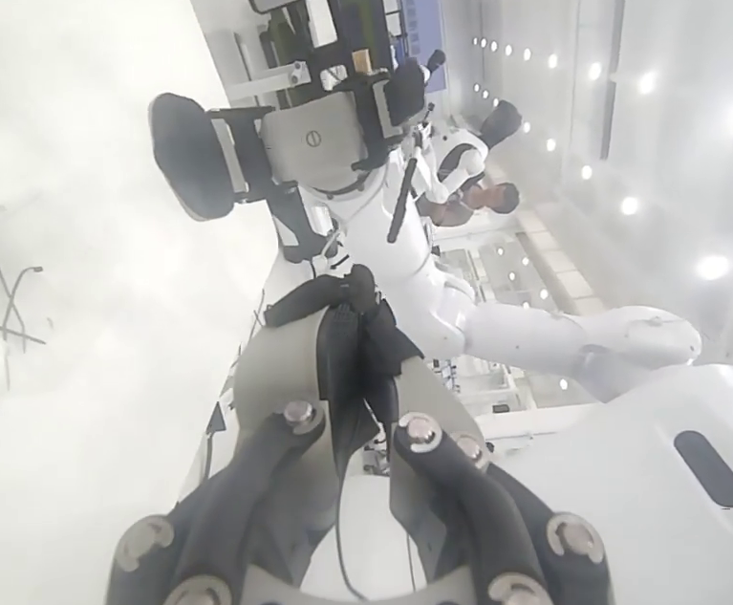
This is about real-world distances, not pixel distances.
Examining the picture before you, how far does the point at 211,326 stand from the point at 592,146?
6.02 m

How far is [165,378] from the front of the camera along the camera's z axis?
433mm

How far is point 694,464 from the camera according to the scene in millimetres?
344

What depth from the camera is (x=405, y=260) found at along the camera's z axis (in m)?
0.45

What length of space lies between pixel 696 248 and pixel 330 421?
5455mm

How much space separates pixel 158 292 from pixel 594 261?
6.03 meters

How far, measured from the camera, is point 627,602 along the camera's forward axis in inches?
12.34

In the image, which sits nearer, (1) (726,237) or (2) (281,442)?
(2) (281,442)

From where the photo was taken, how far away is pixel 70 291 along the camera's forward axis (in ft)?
1.11

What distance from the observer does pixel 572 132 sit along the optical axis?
566.7 cm

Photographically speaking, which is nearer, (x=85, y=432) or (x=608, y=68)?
(x=85, y=432)

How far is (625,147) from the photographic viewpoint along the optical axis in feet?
16.20

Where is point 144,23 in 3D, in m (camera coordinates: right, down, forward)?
(-0.255, -0.319, 0.509)

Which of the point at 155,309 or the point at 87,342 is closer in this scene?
the point at 87,342

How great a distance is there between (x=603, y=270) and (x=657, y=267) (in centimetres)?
68.0

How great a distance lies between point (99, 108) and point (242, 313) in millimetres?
301

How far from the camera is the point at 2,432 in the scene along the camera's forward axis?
266mm

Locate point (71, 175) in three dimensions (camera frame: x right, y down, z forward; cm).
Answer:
(-24.6, -10.4, 36.3)

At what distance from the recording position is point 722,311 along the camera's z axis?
418.2 centimetres

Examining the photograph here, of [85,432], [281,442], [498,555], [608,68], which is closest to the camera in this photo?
[498,555]

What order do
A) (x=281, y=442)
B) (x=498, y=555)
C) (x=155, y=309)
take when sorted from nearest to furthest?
(x=498, y=555) → (x=281, y=442) → (x=155, y=309)

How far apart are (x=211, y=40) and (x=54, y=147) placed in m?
2.25

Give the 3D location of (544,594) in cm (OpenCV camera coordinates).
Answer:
(2.5, 4.2, 5.8)
